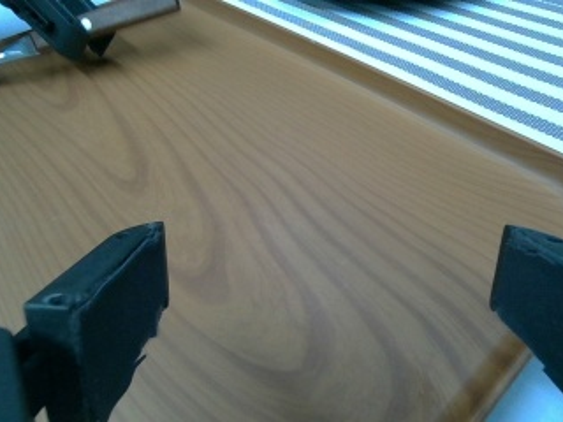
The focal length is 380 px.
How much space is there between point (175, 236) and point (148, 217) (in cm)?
1.9

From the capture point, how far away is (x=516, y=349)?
0.123 metres

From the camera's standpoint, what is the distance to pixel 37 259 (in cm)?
17.1

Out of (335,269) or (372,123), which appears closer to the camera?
(335,269)

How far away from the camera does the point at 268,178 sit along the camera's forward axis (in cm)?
18.8

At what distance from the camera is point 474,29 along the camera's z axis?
0.881 feet

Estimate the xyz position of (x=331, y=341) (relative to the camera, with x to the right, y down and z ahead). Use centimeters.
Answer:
(1.8, 4.6, 13.3)

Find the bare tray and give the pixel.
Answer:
(271, 176)

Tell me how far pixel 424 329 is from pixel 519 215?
69mm

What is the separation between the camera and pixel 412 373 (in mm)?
123

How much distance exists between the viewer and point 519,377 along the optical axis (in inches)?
4.76

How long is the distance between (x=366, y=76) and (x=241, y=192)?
10.7 centimetres

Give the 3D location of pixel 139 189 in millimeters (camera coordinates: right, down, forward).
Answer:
(-70, -11, 192)

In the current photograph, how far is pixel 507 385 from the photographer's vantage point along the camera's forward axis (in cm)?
11.3

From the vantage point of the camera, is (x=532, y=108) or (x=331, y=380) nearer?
(x=331, y=380)

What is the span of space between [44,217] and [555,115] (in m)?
0.269

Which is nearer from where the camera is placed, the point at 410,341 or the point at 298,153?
the point at 410,341

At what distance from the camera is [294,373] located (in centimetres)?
12.7
